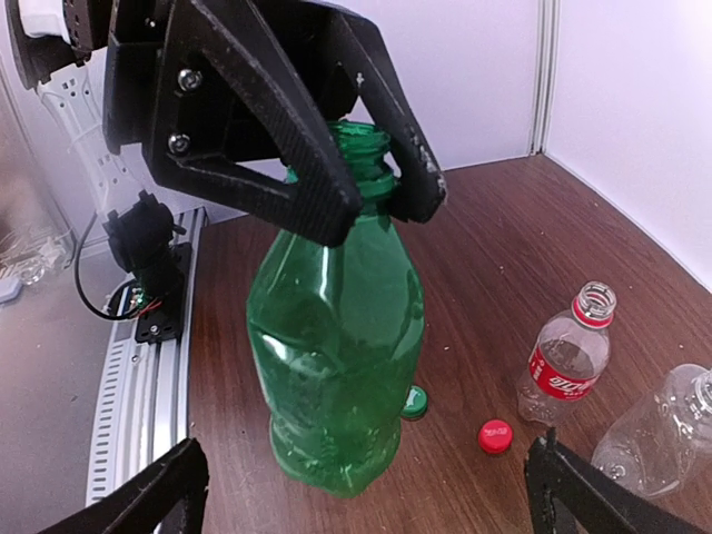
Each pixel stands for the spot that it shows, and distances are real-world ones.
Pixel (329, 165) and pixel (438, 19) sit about 25.1 inches from each other.
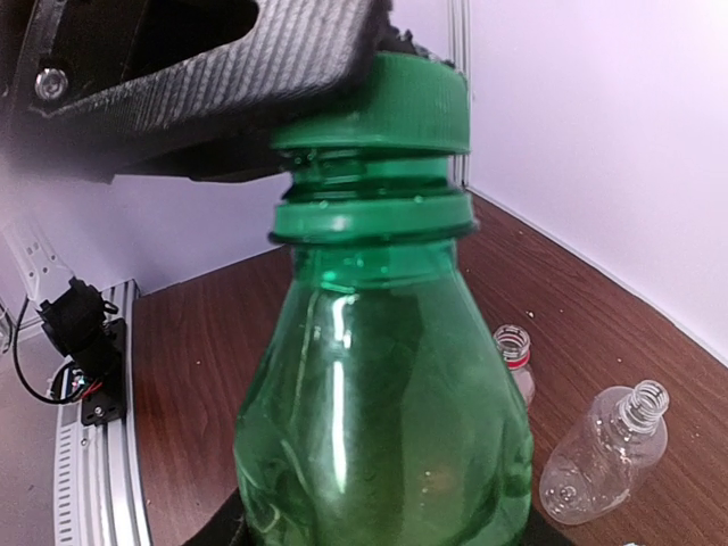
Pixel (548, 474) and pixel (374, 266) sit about 13.4 inches from each other.
